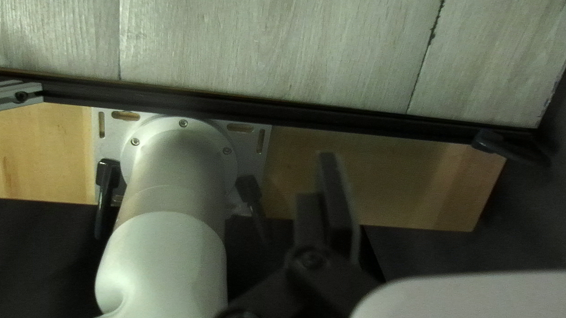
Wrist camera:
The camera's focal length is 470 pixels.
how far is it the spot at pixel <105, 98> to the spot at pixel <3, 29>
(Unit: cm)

10.6

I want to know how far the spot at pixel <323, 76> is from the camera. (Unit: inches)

19.5

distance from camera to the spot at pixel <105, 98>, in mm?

468

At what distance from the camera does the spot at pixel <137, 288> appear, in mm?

300

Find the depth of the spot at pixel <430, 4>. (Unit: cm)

47.0

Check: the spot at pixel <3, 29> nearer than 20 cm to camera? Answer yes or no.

No

